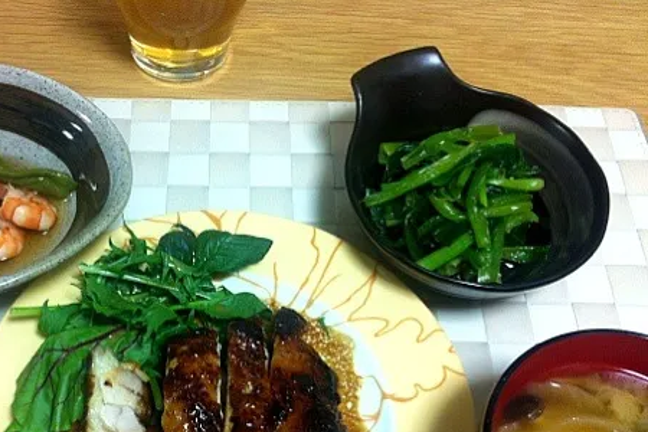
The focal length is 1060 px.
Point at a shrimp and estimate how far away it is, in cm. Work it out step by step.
Pixel: (28, 210)
Opposite edges: (3, 200), (55, 222)
Apparent span = √((55 − 3)² + (222 − 200)²) = 56 px
True span ≈ 2.9 cm
Depth = focal length × true span ÷ apparent span = 1060 × 2.9 ÷ 56 = 54.9 cm
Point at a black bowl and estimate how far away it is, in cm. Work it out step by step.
Pixel: (454, 105)
Opposite edges: (353, 79), (598, 244)
Apparent span = √((598 − 353)² + (244 − 79)²) = 295 px
True span ≈ 14.4 cm
Depth = focal length × true span ÷ apparent span = 1060 × 14.4 ÷ 295 = 51.7 cm
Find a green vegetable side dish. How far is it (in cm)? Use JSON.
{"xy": [128, 320], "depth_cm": 48.3}
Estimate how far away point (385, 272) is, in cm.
50.7
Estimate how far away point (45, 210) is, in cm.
54.4
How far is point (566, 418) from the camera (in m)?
0.44
